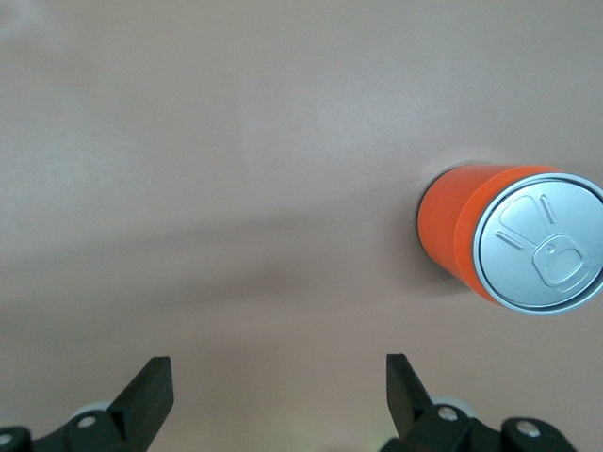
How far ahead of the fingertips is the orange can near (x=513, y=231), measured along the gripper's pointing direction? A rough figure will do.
25 cm
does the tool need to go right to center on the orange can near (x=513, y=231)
yes
